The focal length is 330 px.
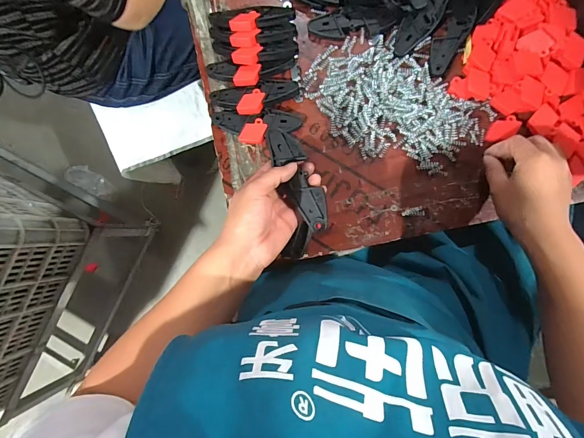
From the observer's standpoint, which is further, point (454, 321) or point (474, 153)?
point (474, 153)

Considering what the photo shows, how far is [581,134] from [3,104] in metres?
1.749

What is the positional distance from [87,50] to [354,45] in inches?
18.37

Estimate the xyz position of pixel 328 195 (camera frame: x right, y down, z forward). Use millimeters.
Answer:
(51, -34, 458)

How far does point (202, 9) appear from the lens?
492mm

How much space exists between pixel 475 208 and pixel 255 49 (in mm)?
370

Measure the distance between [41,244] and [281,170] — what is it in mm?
709

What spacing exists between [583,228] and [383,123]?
996 mm

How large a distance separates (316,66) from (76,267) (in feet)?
2.637

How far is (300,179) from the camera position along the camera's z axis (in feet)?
1.165

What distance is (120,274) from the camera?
110.5cm

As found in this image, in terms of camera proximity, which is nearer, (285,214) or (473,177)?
(285,214)

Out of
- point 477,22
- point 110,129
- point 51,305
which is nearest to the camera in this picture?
point 477,22

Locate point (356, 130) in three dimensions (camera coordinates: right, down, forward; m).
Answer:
(0.089, -0.122, 0.452)

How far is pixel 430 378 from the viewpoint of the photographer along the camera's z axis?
0.198 metres

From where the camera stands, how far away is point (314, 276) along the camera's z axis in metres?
0.383

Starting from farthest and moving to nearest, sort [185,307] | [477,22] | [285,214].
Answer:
[477,22] > [285,214] > [185,307]

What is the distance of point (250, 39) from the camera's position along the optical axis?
0.453 m

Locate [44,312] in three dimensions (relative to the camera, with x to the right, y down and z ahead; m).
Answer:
(-0.662, 0.250, 0.873)

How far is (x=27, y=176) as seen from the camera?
136.6cm

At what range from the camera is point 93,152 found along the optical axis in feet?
4.385

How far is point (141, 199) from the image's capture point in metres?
1.234
